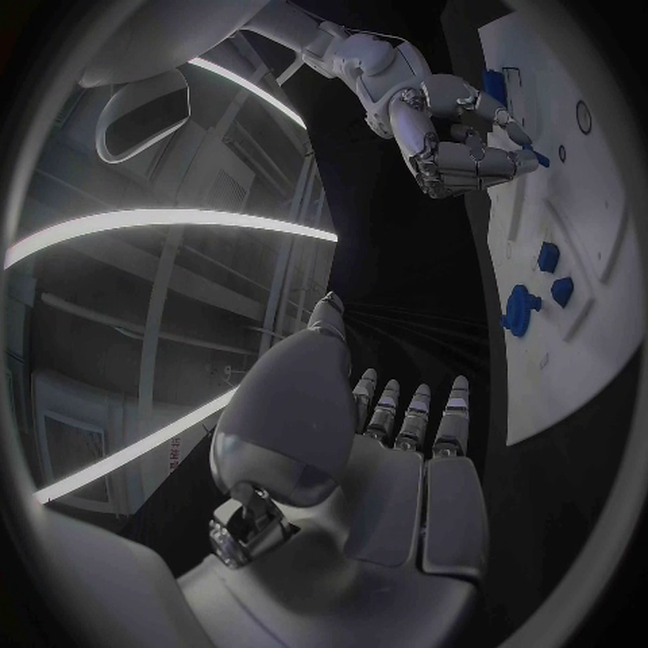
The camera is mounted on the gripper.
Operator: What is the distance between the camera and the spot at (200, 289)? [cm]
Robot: approx. 190.6cm
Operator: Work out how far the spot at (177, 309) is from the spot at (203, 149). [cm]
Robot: approx. 176.0cm
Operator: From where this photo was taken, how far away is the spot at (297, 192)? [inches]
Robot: approx. 122.8in
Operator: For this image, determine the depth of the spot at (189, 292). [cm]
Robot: approx. 179.3cm
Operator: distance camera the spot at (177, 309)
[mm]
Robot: approx. 1711mm
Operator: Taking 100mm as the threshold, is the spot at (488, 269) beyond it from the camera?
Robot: yes
